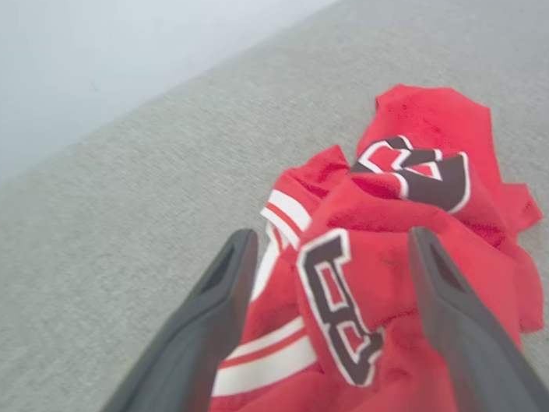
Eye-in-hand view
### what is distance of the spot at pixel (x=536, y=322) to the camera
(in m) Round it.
0.16 m from the camera.

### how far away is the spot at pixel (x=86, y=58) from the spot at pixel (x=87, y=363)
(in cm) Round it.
Straight line: 40 cm.

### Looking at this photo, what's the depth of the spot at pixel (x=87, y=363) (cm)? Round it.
The depth is 21 cm.

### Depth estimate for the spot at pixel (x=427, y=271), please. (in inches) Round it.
The camera is 3 in from the spot at pixel (x=427, y=271).

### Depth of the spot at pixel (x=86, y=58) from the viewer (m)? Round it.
It's roughly 0.49 m from the lens.

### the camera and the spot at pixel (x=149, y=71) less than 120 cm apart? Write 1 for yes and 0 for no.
1

